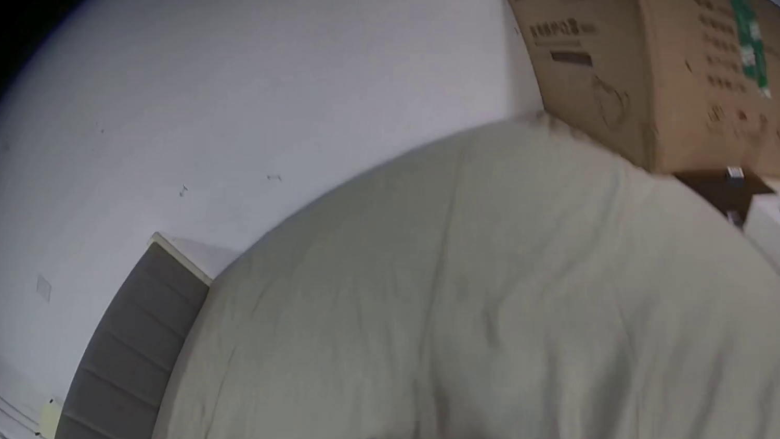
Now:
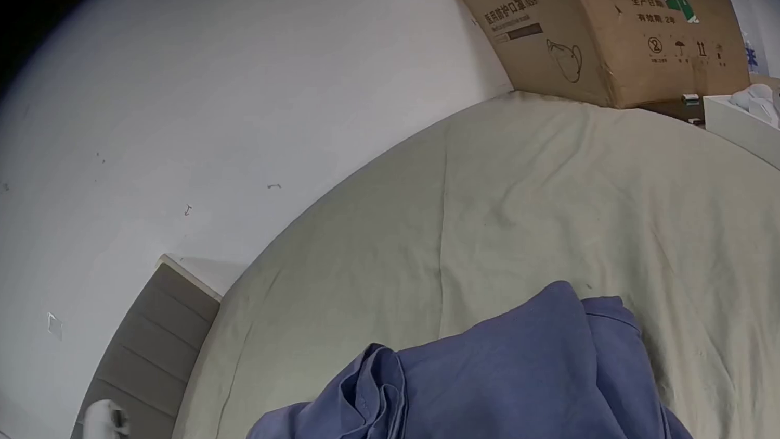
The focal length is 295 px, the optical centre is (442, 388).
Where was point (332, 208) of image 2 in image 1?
[329, 220]
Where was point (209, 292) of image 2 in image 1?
[199, 274]
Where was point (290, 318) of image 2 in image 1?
[273, 363]
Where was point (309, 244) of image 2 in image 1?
[300, 264]
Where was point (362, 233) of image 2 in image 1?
[351, 280]
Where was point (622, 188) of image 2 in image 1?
[626, 322]
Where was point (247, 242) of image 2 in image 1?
[241, 229]
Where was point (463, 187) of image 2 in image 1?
[462, 258]
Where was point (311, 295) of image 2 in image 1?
[294, 343]
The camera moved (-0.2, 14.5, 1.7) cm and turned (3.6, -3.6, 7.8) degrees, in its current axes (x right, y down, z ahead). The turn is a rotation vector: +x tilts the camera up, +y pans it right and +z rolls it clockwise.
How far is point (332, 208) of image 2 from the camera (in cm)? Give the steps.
In image 1: (329, 220)
Lens distortion: too large to triangulate
Depth ≈ 70.1 cm
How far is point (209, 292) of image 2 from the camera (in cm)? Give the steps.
In image 1: (199, 274)
Lens distortion: too large to triangulate
Depth ≈ 104.1 cm
